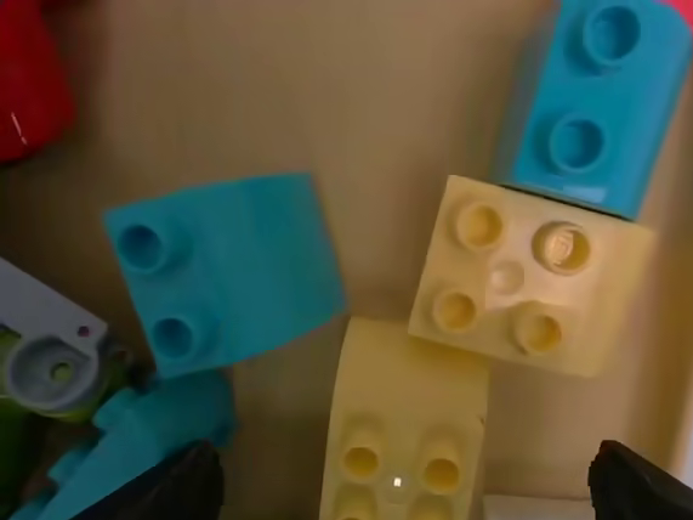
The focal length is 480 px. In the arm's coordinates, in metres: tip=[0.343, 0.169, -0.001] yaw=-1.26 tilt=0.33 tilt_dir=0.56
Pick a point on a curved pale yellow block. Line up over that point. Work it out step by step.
Curved pale yellow block: pixel (407, 439)
Where the gripper would land: (403, 455)
Gap right in the image: about 0.001 m
Gap up in the image: about 0.003 m
Image right, in the arm's axes = (cos(yaw), sin(yaw)) = (cos(-1.26), sin(-1.26)) = (0.306, -0.952)
Image up, in the arm's axes = (-sin(yaw), cos(yaw)) = (0.952, 0.306)
Move = gap right * image right + gap up * image up = 0.001 * (0.306, -0.952) + 0.003 * (0.952, 0.306) = (0.003, 0.000) m
Target = tip + move = (0.343, 0.169) + (0.003, 0.000) = (0.346, 0.169) m
Distance to move = sqrt(0.003^2 + 0.000^2) = 0.003 m
Lined up before moving (within 0.02 m)? 0.003 < 0.02, so yes
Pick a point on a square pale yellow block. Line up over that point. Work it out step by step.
Square pale yellow block: pixel (516, 273)
Where the gripper would land: (403, 455)
Gap right in the image: about 0.022 m
Gap up in the image: about 0.038 m
Image right, in the arm's axes = (cos(yaw), sin(yaw)) = (cos(-1.26), sin(-1.26)) = (0.306, -0.952)
Image up, in the arm's axes = (-sin(yaw), cos(yaw)) = (0.952, 0.306)
Move = gap right * image right + gap up * image up = 0.022 * (0.306, -0.952) + 0.038 * (0.952, 0.306) = (0.043, -0.009) m
Target = tip + move = (0.343, 0.169) + (0.043, -0.009) = (0.386, 0.160) m
Distance to move = sqrt(0.043^2 + (-0.009)^2) = 0.044 m
Lined up before moving (within 0.02 m)? 0.044 >= 0.02, so no
